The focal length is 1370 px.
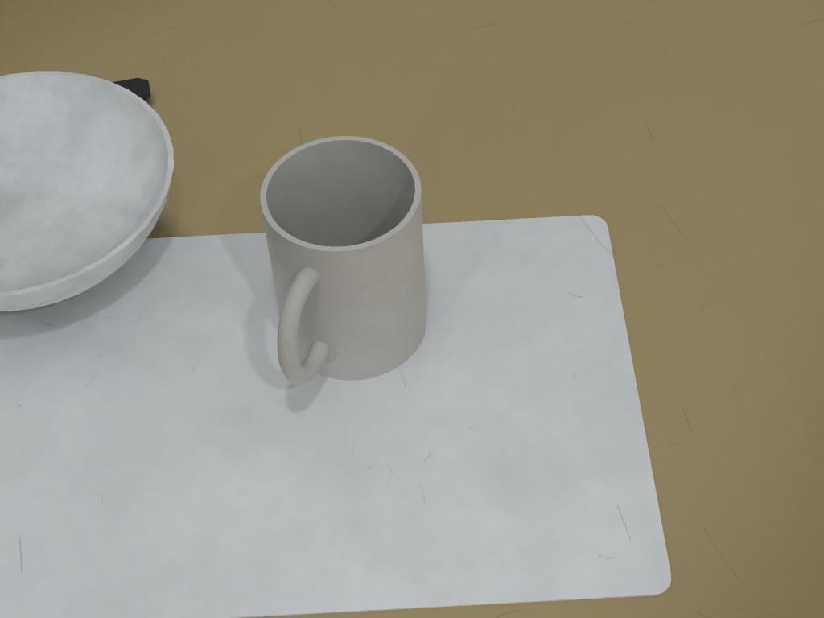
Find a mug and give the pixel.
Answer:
(351, 283)

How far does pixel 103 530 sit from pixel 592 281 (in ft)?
0.973

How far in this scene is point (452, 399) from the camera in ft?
2.353

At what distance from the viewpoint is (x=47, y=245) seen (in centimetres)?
79.1

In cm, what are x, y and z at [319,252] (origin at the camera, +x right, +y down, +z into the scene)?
(-4.4, -2.7, 65.0)

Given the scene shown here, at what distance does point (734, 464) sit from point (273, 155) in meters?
0.337

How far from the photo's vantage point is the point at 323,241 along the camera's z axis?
75.1 centimetres

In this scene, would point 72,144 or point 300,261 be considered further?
point 72,144

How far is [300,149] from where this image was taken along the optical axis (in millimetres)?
694

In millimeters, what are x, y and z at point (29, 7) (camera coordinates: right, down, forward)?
(-263, -207, 942)

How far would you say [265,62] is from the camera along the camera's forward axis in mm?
897

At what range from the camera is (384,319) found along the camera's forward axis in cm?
69.6

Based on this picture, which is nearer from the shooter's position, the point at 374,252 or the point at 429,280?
the point at 374,252

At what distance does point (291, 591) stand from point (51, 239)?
0.274 meters

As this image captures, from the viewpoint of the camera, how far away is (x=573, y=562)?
0.654 metres

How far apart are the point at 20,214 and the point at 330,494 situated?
0.272 metres

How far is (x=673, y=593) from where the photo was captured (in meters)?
0.643

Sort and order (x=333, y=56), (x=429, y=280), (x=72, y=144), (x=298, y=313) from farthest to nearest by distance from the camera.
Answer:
(x=333, y=56) → (x=72, y=144) → (x=429, y=280) → (x=298, y=313)
